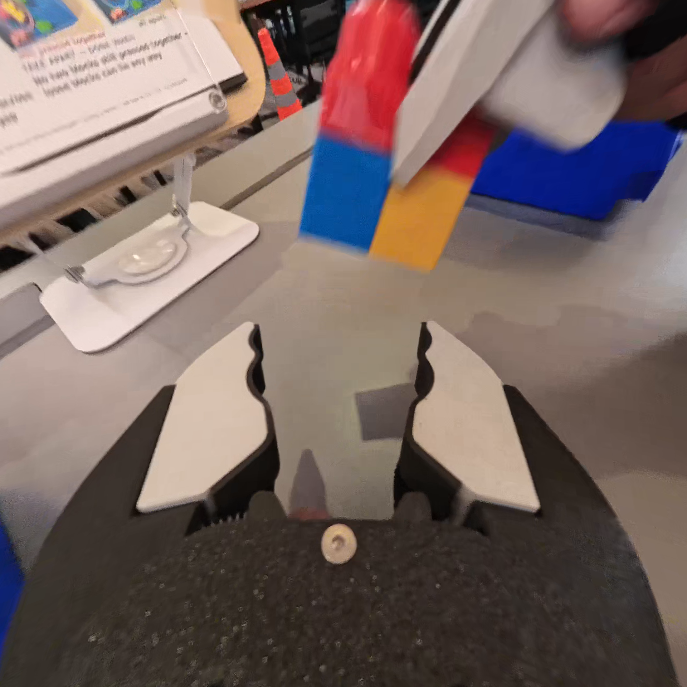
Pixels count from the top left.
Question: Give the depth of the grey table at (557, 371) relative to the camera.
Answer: around 0.193 meters

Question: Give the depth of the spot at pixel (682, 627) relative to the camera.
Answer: around 0.121 meters

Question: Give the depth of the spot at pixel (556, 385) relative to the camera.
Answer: around 0.188 meters

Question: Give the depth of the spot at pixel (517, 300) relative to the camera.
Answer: around 0.233 meters

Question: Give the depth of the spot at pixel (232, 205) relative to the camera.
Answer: around 0.412 meters

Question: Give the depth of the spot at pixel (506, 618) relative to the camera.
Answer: around 0.041 meters

